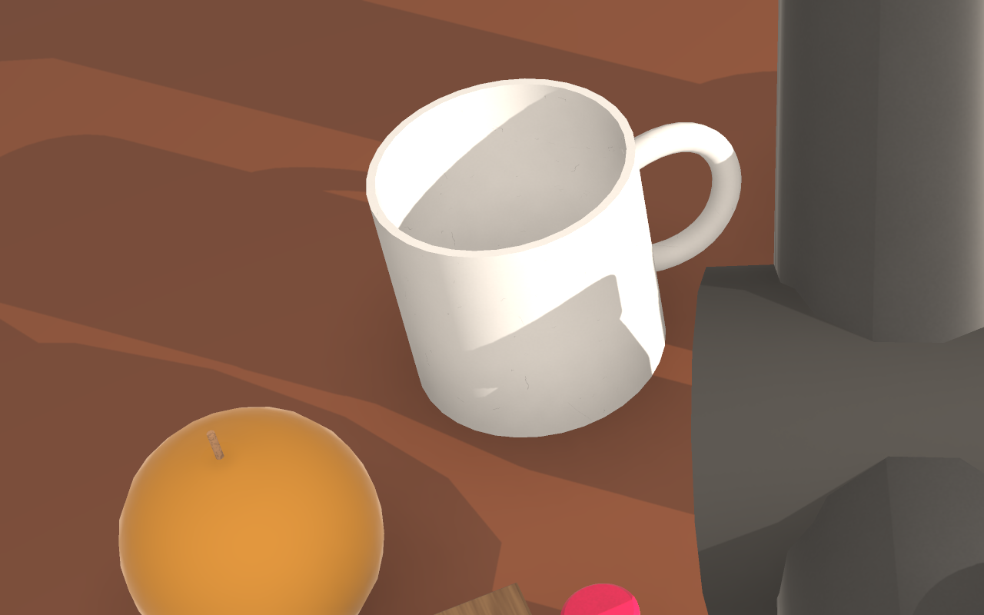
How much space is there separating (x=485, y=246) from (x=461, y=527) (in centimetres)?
12.0

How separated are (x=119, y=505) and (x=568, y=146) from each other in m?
0.198

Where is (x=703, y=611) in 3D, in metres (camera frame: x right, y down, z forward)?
(0.065, 0.093, 0.616)

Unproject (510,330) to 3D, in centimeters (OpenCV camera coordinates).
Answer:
(0.6, 0.7, 64.6)

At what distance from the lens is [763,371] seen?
1.498 feet

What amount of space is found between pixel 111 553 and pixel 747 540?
28.9cm

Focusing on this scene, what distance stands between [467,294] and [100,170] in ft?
0.828

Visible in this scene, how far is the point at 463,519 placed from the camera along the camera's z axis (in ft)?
2.164

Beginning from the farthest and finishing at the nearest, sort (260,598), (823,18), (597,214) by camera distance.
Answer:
(597,214) → (260,598) → (823,18)

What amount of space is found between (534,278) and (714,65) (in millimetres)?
212

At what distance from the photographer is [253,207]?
2.609 feet

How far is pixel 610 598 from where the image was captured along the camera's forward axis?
59.7cm

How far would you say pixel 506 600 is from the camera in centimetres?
58.2

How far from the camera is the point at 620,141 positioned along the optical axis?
26.24 inches

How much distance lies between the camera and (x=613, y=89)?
2.655 feet

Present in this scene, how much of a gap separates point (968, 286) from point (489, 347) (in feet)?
0.755

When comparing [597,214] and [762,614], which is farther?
[597,214]

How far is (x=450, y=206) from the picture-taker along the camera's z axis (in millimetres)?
712

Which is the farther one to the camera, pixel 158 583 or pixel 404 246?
pixel 404 246

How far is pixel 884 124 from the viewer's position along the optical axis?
448mm

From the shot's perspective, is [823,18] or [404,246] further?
[404,246]

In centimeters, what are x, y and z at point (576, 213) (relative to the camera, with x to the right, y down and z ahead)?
(3.0, -3.4, 71.9)

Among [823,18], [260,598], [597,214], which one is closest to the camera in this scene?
[823,18]
